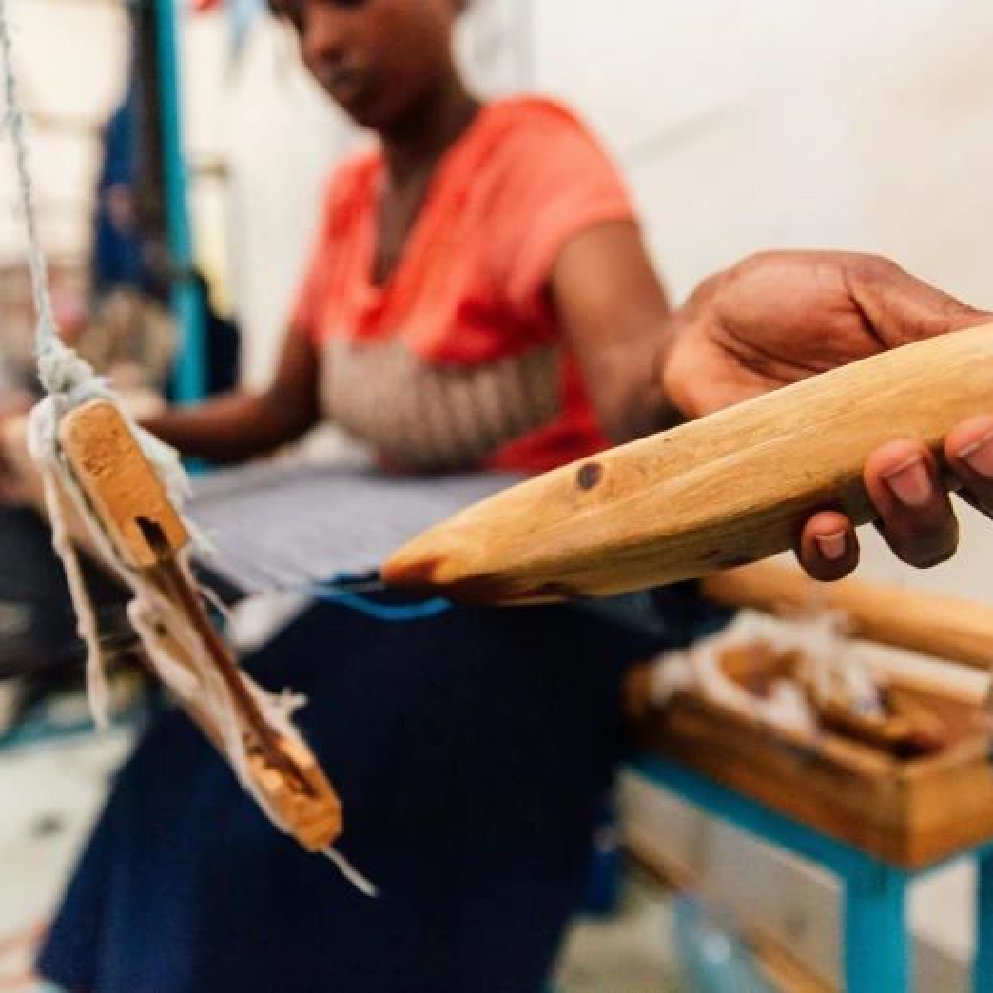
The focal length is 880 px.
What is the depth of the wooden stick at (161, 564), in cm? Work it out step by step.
Endpoints: (65, 412), (333, 843)
Physical size ≈ 18.0 cm
Size in pixels = √((333 − 65)² + (843 − 412)²) = 508 px
Depth = focal length × physical size ÷ size in pixels = 880 × 18.0 ÷ 508 = 31.2 cm
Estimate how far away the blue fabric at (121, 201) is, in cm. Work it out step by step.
Endpoints: (129, 86), (128, 287)
Physical size ≈ 36.2 cm
Size in pixels = √((129 − 128)² + (287 − 86)²) = 201 px
Depth = focal length × physical size ÷ size in pixels = 880 × 36.2 ÷ 201 = 158.5 cm
